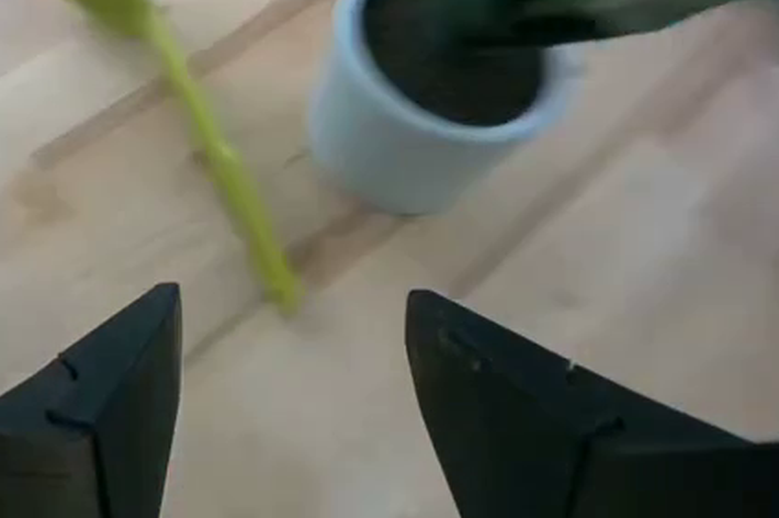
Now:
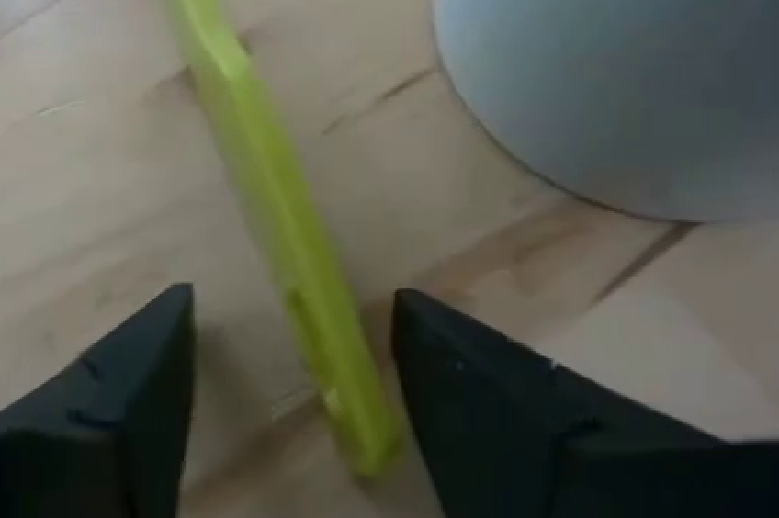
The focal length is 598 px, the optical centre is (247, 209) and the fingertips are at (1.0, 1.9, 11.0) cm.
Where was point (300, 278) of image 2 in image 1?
[259, 239]
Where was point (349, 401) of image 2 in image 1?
[281, 284]
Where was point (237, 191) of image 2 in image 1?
[226, 208]
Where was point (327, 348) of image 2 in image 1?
[272, 269]
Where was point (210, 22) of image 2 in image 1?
[210, 131]
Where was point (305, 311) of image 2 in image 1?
[263, 256]
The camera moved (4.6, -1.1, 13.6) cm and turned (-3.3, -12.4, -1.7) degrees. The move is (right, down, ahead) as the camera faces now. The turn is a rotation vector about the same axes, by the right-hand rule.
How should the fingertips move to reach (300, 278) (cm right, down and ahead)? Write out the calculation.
Match in image 1: (259, 239)
Lens distortion: small
With the camera's turn undone = (259, 239) rotated by (3.3, 12.4, 1.7) degrees = (391, 207)
Disparity in x = 391 − 300 = 91 px
Pixels from centre = 391 − 247 = 144 px
Depth = (focal length × move right − pixels from centre × move ahead) ÷ disparity = (598 × 4.6 − 144 × 13.6) ÷ 91 = (2750.8 − 1958.4) ÷ 91 = 792.4 ÷ 91 = 8.7 cm
Right of the camera = (x − centre x) × depth ÷ focal length = (300 − 247) × 8.7 ÷ 598 = 0.8 cm
Down from the camera = (y − centre y) × depth ÷ focal length = (278 − 209) × 8.7 ÷ 598 = 1.0 cm
Offset = (right, down, depth) − fingertips = (0.8, 1.0, 8.7) − (1.0, 1.9, 11.0) = (-0.2, -0.9, -2.3) cm
Between the fingers? maybe
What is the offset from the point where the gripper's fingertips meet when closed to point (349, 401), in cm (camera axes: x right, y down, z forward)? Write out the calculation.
Match in image 1: (281, 284)
Lens distortion: small
With the camera's turn undone = (281, 284) rotated by (3.3, 12.4, 1.7) degrees = (412, 254)
Disparity in y = 254 − 401 = -147 px
Pixels from centre = 254 − 209 = 45 px
Depth = (focal length × move down − pixels from centre × move ahead) ÷ disparity = (598 × (-1.1) − 45 × 13.6) ÷ (-147) = (-657.8 − 612) ÷ (-147) = -1269.8 ÷ (-147) = 8.6 cm
Right of the camera = (x − centre x) × depth ÷ focal length = (349 − 247) × 8.6 ÷ 598 = 1.5 cm
Down from the camera = (y − centre y) × depth ÷ focal length = (401 − 209) × 8.6 ÷ 598 = 2.8 cm
Offset = (right, down, depth) − fingertips = (1.5, 2.8, 8.6) − (1.0, 1.9, 11.0) = (0.5, 0.9, -2.4) cm
Between the fingers? yes
